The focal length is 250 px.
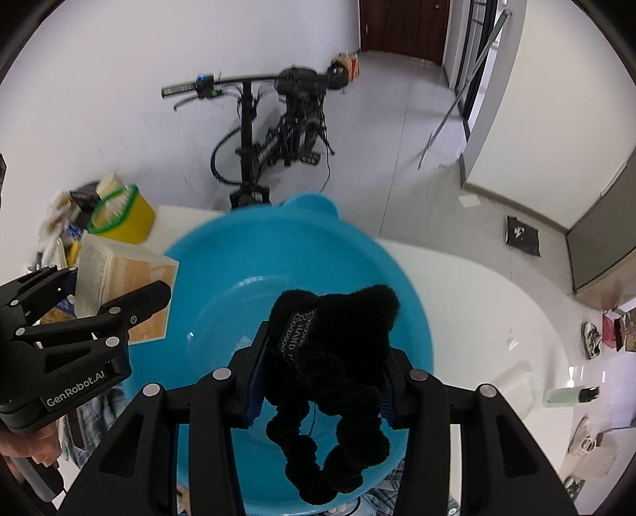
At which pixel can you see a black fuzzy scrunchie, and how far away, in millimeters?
[334,357], 84 millimeters

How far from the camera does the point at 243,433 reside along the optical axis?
23.8cm

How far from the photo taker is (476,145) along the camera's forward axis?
1.073 meters

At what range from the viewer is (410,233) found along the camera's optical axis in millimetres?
1217

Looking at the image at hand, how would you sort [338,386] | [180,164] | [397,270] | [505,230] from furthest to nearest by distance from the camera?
1. [505,230]
2. [180,164]
3. [397,270]
4. [338,386]

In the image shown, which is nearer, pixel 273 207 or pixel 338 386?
pixel 338 386

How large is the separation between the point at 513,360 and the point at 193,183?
46.74 inches

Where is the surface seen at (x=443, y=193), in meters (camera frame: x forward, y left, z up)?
(1.306, -0.783, 0.439)

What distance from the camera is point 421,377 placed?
0.072 meters

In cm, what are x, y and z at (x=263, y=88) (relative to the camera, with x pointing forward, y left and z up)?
(58.4, 15.7, 53.6)

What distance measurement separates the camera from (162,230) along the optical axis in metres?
0.414

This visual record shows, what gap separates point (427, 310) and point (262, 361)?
10.87 inches

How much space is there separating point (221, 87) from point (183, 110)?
13.95 inches

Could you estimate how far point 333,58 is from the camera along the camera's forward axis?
5.952 ft

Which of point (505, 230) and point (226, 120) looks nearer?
point (226, 120)

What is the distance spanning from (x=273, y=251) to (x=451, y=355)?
0.280 m

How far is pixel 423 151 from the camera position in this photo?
57.93 inches

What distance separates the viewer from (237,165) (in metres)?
1.169
